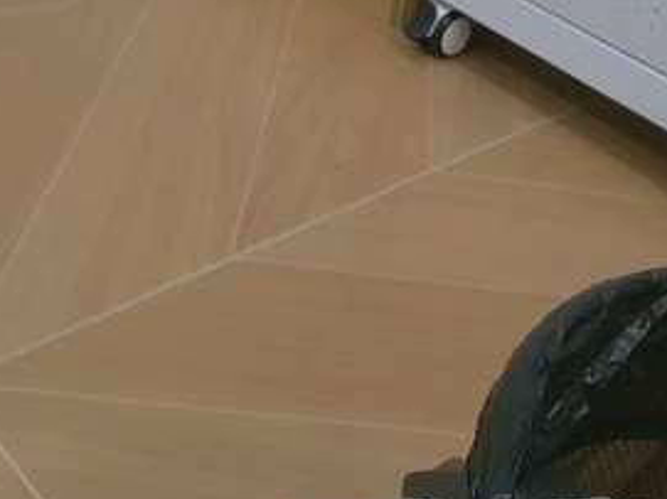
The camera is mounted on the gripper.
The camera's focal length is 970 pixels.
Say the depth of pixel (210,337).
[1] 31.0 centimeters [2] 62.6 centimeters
[2] 62.6 centimeters
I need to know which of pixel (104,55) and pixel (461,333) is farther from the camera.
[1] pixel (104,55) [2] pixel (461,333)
[1] pixel (104,55)
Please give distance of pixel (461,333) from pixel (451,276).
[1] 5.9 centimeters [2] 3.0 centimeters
[1] 5.9 centimeters
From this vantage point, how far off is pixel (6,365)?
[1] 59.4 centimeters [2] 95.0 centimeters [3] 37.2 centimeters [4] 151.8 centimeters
[1] 59.4 centimeters
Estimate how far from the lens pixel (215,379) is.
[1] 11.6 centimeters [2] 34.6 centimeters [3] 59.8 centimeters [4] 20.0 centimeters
[3] 59.8 centimeters
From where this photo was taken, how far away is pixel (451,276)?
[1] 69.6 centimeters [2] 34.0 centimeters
[1] 69.6 centimeters
